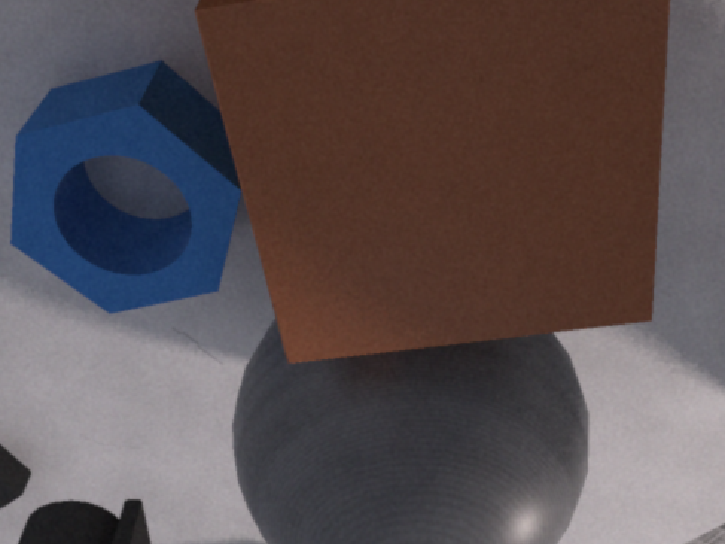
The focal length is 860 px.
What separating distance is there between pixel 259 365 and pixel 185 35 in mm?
61

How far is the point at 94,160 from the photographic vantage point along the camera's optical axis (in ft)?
0.55

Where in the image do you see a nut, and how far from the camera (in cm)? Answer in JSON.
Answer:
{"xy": [110, 236], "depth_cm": 16.7}

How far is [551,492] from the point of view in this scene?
5.48 inches

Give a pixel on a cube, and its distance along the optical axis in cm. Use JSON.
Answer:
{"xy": [444, 136], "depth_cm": 10.7}

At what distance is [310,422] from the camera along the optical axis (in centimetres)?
13.6

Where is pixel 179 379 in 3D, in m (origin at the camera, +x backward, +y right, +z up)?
(-0.200, -0.043, -0.025)

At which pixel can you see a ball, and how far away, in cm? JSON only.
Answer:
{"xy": [413, 468], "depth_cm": 13.0}

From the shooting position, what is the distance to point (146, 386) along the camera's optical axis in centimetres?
20.2

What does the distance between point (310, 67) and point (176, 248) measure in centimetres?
6.9

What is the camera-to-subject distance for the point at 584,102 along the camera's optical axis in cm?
10.5

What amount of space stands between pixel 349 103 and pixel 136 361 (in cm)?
11.3

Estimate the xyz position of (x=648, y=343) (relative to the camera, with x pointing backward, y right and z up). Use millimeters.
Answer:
(-194, 64, -16)

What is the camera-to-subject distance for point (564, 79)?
0.339 feet

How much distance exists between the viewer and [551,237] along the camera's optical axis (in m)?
0.12

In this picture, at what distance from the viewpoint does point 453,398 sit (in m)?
0.13

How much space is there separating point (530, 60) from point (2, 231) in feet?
0.40
